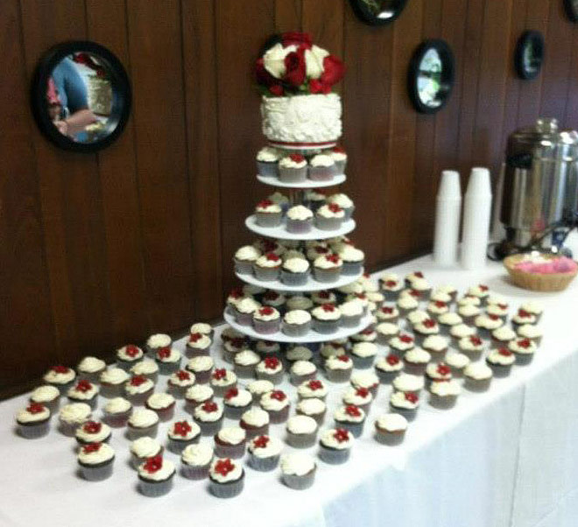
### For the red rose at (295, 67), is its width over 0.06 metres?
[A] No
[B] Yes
A

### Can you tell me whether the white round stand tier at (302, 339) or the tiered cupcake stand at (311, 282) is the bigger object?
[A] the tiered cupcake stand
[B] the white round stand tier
A

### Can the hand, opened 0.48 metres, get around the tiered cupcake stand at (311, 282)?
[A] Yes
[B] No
A

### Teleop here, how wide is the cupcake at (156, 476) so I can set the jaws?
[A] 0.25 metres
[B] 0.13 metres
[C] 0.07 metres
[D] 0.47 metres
C

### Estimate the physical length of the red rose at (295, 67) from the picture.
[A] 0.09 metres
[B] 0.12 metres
A

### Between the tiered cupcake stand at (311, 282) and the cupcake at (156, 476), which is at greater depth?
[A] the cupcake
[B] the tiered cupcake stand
B

